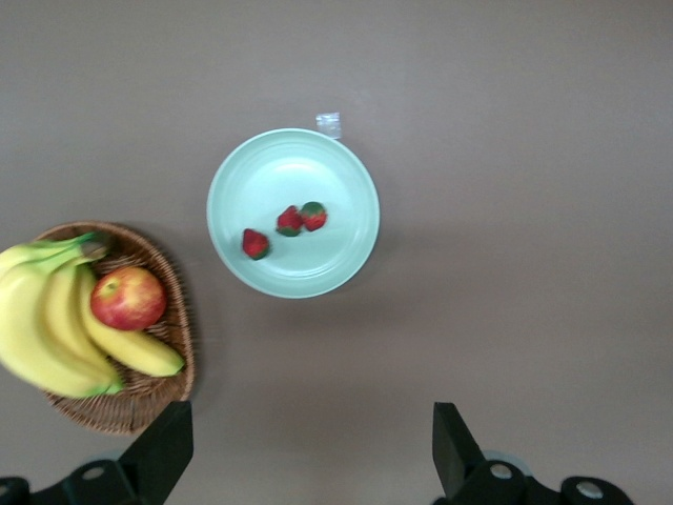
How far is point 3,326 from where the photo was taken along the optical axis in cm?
40.5

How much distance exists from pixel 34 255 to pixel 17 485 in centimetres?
40.4

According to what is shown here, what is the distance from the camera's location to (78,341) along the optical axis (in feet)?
1.520

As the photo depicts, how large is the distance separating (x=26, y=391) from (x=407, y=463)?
0.538 meters

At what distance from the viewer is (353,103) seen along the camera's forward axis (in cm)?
47.3

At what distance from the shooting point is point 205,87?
0.471 meters

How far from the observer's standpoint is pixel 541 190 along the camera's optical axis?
49.2cm

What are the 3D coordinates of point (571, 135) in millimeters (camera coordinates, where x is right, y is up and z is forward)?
(274, 144, 478)

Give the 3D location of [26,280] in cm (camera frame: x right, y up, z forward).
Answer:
(-31.6, -2.4, 40.8)

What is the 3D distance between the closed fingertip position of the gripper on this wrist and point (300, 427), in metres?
0.437

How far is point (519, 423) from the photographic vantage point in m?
0.559

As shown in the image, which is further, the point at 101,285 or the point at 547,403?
the point at 547,403

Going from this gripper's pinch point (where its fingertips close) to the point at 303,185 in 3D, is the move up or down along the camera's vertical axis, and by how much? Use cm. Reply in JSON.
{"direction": "up", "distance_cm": 14.7}

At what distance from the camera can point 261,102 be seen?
18.65 inches

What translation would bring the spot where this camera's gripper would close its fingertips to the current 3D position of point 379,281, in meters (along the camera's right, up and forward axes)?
(0.060, 0.031, 0.353)

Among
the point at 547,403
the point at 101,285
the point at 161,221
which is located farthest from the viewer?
the point at 547,403

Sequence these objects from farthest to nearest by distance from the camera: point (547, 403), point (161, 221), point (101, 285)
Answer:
point (547, 403) > point (161, 221) > point (101, 285)

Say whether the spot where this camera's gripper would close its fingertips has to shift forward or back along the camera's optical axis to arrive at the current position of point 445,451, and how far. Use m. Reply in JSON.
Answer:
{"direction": "back", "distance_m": 0.032}

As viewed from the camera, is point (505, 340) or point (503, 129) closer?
point (503, 129)

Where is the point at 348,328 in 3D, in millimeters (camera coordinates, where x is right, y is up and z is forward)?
(11, -93, 531)

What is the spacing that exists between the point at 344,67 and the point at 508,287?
1.099 feet

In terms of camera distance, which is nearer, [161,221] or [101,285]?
[101,285]

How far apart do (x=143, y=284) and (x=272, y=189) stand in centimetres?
18.5

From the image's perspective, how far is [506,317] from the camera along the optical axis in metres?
0.526

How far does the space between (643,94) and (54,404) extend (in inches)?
32.15

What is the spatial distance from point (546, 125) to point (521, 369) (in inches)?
12.29

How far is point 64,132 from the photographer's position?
483 mm
